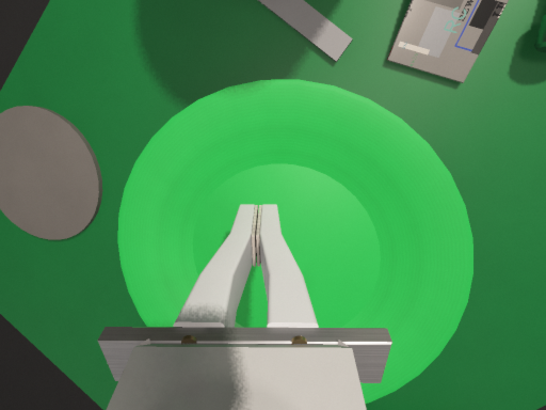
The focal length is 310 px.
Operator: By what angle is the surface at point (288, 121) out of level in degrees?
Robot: ~20 degrees
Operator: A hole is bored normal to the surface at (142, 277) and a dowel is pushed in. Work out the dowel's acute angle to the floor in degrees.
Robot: ~70 degrees
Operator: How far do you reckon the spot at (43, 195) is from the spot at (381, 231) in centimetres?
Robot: ~25.5 cm
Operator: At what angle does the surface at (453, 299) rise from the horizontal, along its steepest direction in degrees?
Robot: ~20 degrees
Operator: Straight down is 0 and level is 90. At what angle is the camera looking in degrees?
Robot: ~18 degrees
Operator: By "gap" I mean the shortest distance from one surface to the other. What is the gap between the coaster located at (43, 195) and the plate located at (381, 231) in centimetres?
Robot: ~3.3 cm
